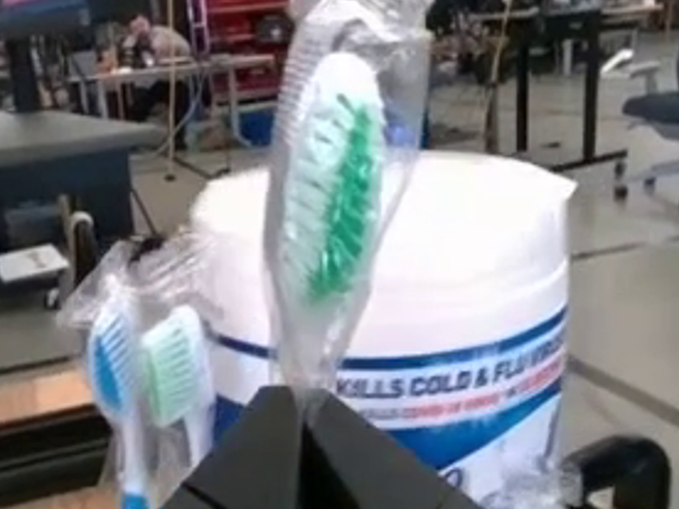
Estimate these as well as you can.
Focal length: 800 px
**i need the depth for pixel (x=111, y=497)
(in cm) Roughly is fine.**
Close to 45 cm.

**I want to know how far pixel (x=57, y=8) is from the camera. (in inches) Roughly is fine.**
Close to 29 in.

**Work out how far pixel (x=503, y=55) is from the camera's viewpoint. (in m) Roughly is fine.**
Somewhere near 4.98 m.

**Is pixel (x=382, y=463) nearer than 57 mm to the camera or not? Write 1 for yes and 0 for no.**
0

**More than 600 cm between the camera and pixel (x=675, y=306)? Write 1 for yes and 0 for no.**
0

